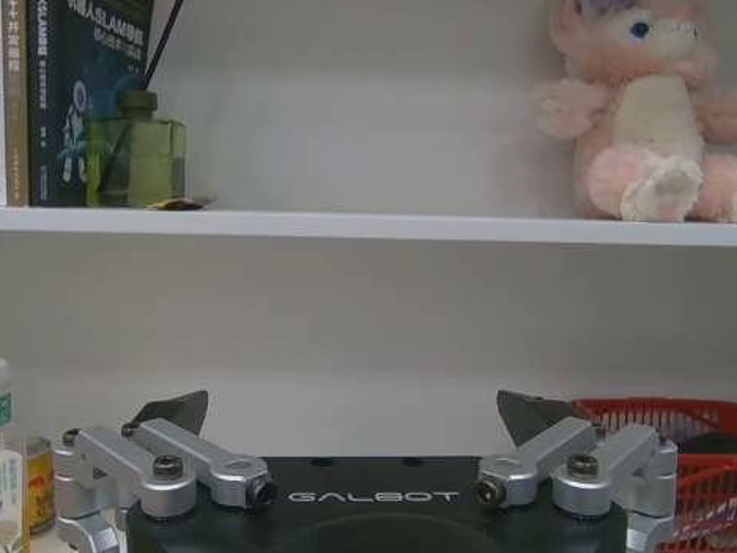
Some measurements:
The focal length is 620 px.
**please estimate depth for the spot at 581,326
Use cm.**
I'd estimate 80.3 cm.

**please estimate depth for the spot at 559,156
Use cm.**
I'd estimate 77.4 cm.

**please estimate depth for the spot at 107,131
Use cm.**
I'd estimate 59.7 cm.

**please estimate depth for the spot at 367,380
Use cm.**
I'd estimate 78.2 cm.

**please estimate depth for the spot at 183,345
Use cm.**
I'd estimate 75.3 cm.

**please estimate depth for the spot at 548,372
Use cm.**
I'd estimate 80.6 cm.

